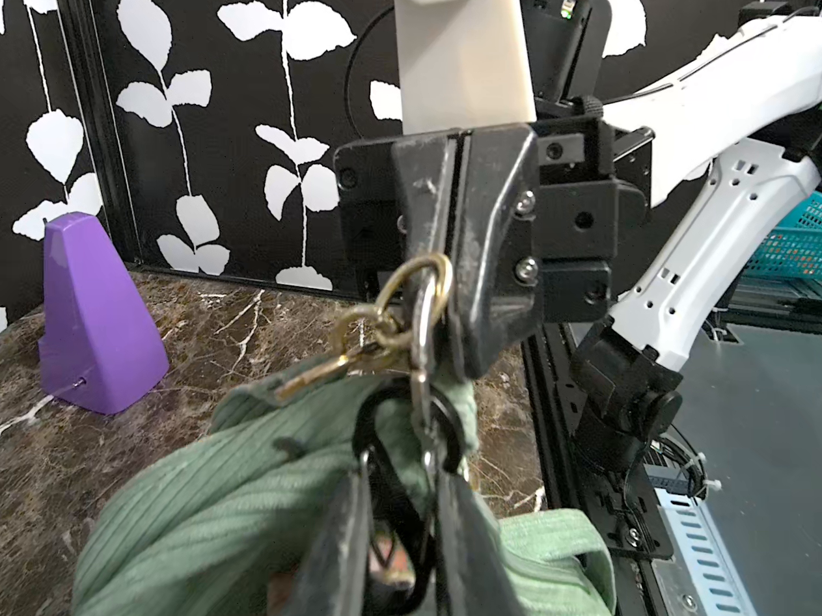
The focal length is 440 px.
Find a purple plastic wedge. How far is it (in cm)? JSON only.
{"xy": [100, 348], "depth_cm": 46.3}
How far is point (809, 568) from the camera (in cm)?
39.6
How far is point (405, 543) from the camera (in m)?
0.078
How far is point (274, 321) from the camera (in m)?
0.648
